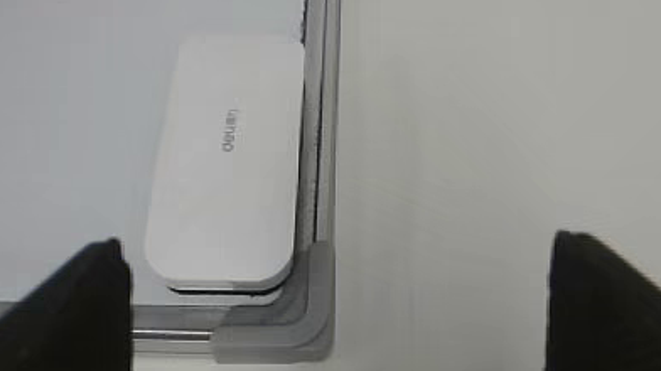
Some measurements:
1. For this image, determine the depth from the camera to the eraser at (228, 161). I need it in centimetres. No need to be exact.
The depth is 35 cm.
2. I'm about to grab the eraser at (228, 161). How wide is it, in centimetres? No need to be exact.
About 6 cm across.
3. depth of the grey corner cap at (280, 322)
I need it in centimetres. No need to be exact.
33 cm.
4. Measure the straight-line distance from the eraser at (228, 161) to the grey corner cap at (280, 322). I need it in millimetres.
Best guess: 72 mm.
